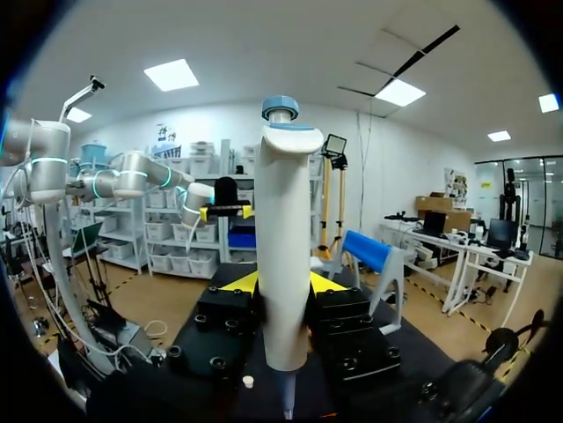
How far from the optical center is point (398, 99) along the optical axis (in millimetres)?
2041

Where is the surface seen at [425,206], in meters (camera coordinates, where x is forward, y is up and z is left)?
(2.638, -0.002, -2.505)

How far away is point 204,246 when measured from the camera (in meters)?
2.11

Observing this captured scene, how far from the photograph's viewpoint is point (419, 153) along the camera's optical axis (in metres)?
2.92

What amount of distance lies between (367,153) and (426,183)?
157.2 centimetres

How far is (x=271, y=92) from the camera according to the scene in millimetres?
2345

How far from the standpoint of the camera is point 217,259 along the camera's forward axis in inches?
91.98

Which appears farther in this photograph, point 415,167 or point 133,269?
point 415,167

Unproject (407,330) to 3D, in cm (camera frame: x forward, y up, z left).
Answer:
(36.3, -36.5, -35.9)

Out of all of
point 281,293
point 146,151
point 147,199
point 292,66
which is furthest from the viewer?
point 147,199

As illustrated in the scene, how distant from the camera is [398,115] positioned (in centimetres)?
258.8

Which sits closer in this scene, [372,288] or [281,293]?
[281,293]

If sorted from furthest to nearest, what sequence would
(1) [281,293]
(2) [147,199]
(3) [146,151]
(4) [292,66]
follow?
(2) [147,199] → (3) [146,151] → (4) [292,66] → (1) [281,293]

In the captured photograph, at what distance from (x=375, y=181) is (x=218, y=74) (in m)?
2.83

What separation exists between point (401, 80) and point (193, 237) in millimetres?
3388

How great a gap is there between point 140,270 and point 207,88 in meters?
2.78

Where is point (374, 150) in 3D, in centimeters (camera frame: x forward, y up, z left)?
(280.5, 95.7, -151.2)

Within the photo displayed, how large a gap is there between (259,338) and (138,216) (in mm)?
2936

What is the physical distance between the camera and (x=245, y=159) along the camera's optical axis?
2182 millimetres

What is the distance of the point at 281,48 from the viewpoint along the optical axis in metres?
1.36

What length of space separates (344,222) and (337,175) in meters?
0.73

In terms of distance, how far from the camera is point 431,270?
2226 millimetres
